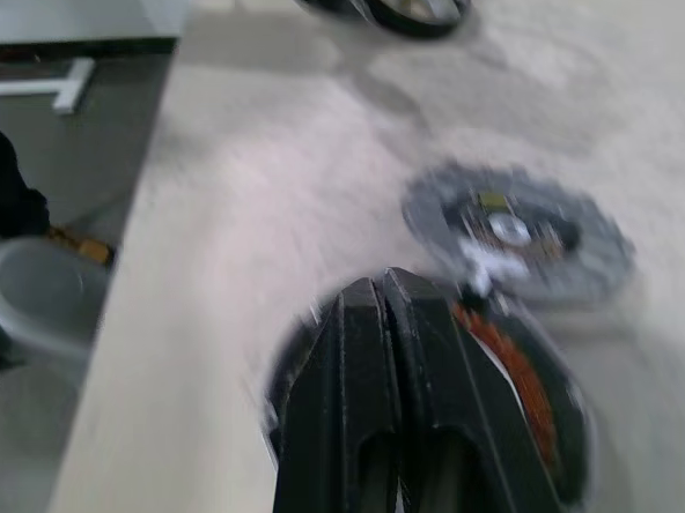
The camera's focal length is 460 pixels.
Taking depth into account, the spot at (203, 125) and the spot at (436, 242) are 15.9 cm apart.
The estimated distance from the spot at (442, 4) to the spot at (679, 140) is 16.7 cm.
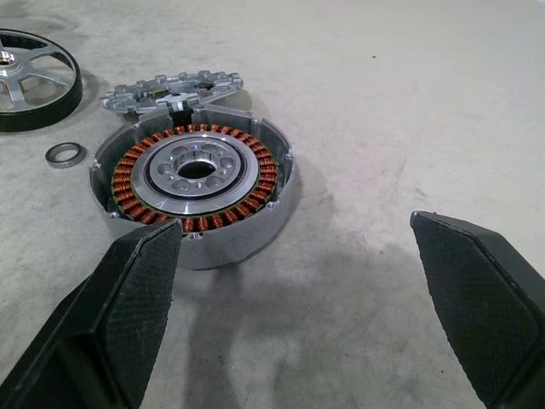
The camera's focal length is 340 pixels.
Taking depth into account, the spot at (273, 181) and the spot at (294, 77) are 15.3 cm apart.
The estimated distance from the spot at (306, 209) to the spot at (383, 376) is 8.4 cm.
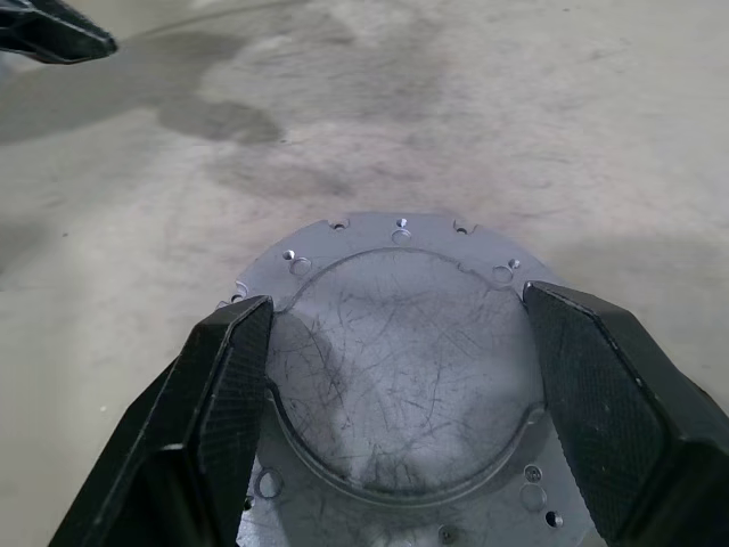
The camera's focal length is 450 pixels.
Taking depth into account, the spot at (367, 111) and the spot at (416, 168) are 4.7 cm apart.
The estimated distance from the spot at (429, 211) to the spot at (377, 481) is 10.5 cm.
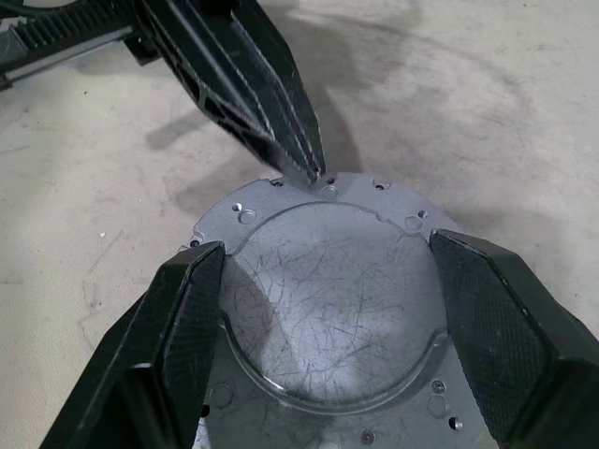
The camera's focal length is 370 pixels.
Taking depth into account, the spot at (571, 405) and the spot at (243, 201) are 9.1 cm apart.
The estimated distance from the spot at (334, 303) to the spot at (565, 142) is 15.2 cm.
